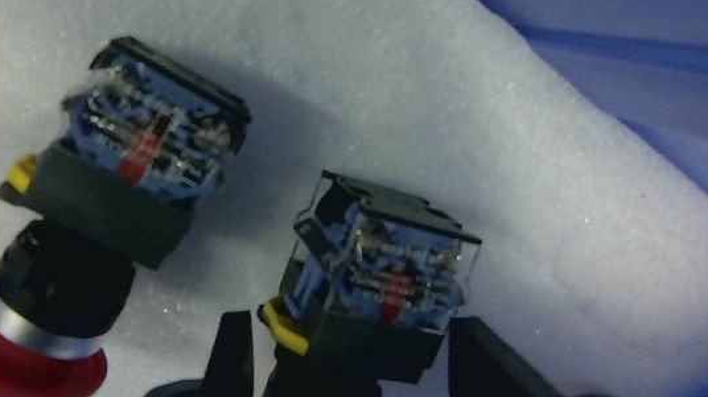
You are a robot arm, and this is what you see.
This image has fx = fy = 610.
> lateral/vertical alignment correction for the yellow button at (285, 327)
The sideways and vertical offset from the gripper's axis to the yellow button at (285, 327) is 0.6 inches to the left and 0.5 inches up.
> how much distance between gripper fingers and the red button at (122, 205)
The gap between the jaw tips and the red button at (122, 205) is about 2.8 inches.
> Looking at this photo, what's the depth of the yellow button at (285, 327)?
The camera is separated from the yellow button at (285, 327) by 5.7 inches.
